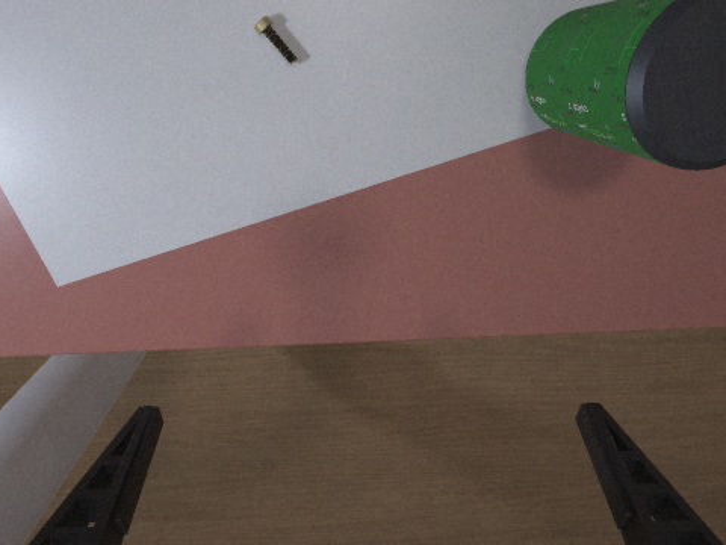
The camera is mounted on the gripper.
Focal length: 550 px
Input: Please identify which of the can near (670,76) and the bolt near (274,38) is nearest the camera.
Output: Looks like the can.
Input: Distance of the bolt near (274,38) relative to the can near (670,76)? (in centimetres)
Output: Roughly 18.9 cm in a straight line.
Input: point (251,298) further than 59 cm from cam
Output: Nope
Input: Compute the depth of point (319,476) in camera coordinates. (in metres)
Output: Roughly 1.371 m from the viewpoint.
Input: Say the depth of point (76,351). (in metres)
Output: About 0.360 m.
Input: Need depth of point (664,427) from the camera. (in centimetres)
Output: I'd estimate 136.7 cm.
